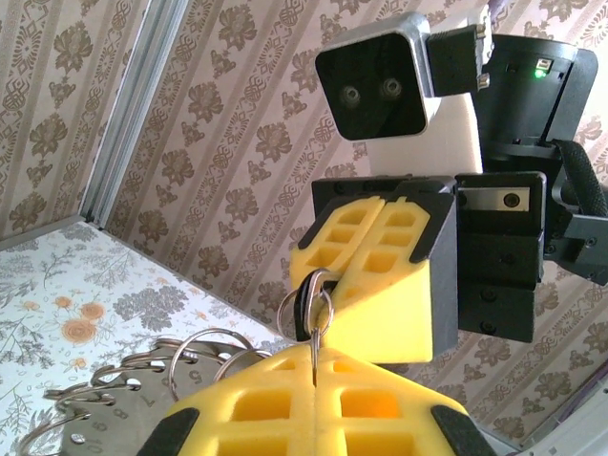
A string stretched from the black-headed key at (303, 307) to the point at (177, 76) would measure 66.4 centimeters.
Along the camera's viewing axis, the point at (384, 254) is 12.1 centimeters out.
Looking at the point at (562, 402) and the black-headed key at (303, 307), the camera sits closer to the black-headed key at (303, 307).
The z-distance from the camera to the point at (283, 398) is 7.1 centimeters.
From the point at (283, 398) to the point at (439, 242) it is 7.3 centimeters.
